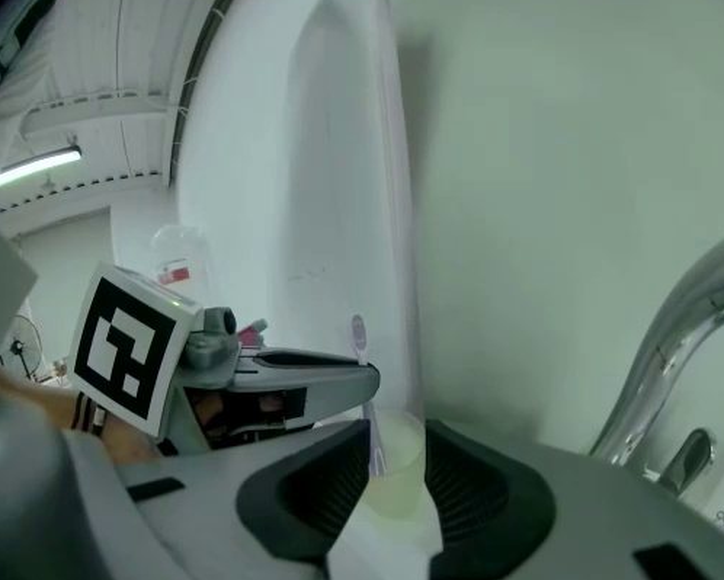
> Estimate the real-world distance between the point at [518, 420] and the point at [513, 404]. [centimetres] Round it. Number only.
3
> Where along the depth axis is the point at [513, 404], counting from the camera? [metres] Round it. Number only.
0.28
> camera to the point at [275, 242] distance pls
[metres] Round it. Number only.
0.39
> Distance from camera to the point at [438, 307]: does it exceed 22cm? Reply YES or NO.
YES
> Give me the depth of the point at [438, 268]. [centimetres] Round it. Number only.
35
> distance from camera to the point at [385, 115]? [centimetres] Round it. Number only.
31
